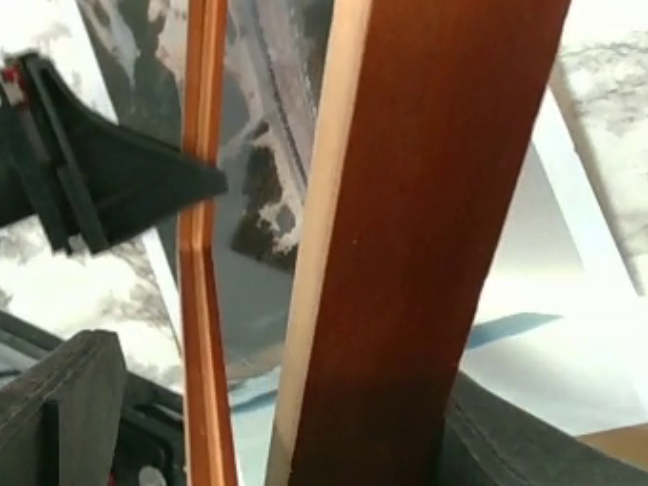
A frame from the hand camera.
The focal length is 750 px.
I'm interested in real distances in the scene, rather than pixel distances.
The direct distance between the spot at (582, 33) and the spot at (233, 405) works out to 12.1 inches.
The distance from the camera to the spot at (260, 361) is 18.6 inches.
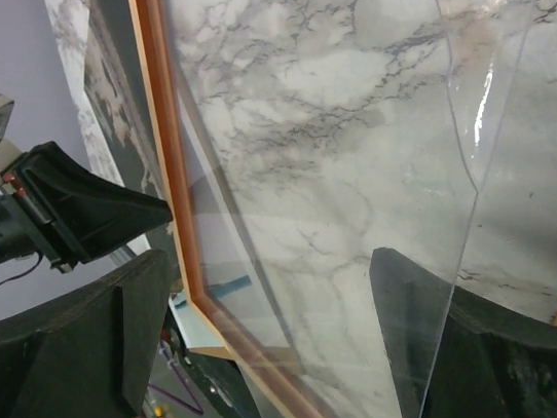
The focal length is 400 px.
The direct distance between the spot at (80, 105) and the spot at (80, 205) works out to 15.8 inches.
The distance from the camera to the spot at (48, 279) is 32.6 inches.
